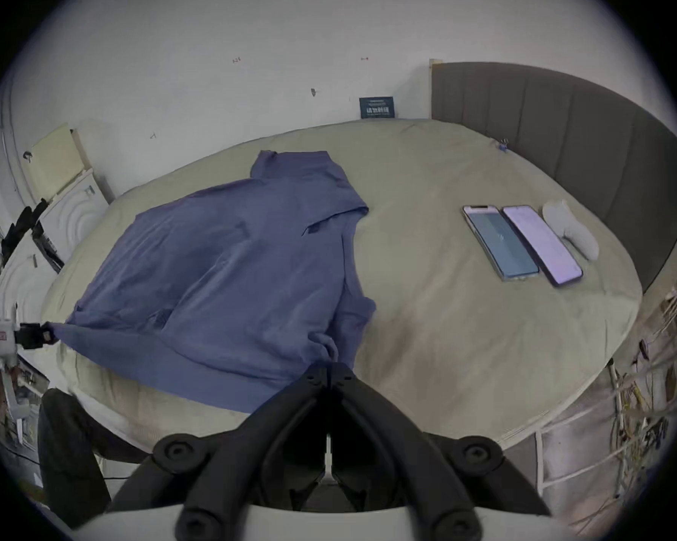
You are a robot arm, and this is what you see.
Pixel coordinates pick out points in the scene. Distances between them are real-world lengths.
The distance from point (496, 217) to point (301, 236) is 29.7 centimetres.
A straight line from point (468, 419) to point (174, 423) would be 26.4 centimetres long.
Measured from the camera, the farther of point (271, 109) and point (301, 236) is point (271, 109).
Looking at point (278, 129) and point (496, 217), the one further back is point (278, 129).
The direct distance between point (278, 129) and point (471, 137) works out to 90.6 centimetres.
